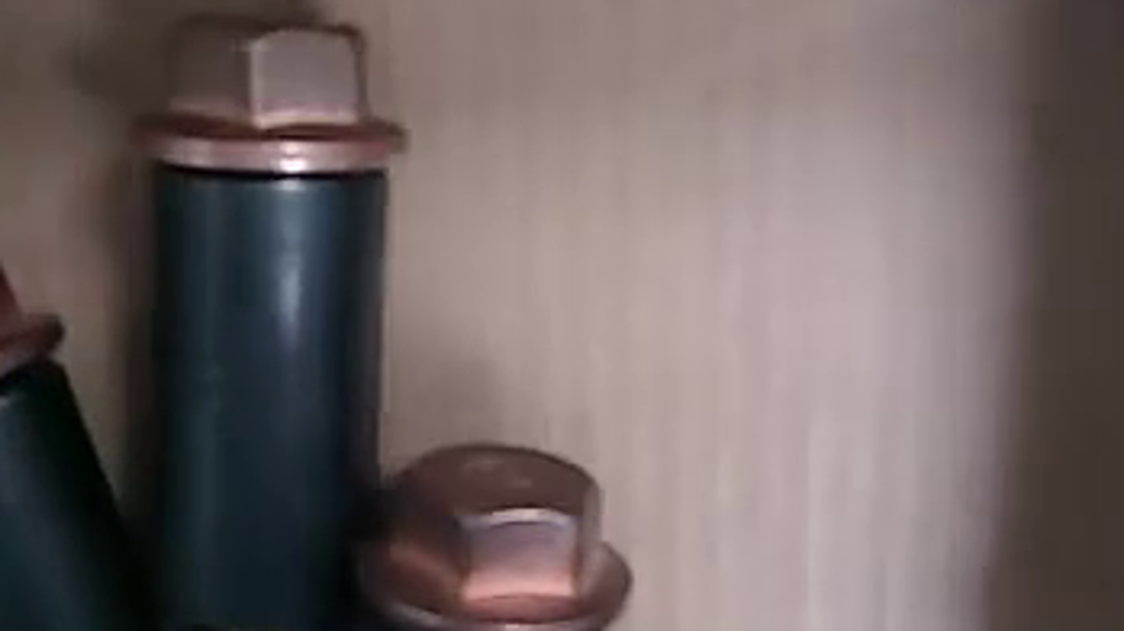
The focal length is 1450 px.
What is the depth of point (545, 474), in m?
0.118
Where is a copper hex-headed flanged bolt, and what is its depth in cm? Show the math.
Position in the image: (268, 94)
Opposite edges: (273, 24), (273, 172)
Apparent size = 172 − 24 = 148 px
Actual size ≈ 1.2 cm
Depth = focal length × actual size / apparent size = 1450 × 1.2 / 148 = 11.8 cm
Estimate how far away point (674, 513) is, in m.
0.148
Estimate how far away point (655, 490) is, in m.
0.148
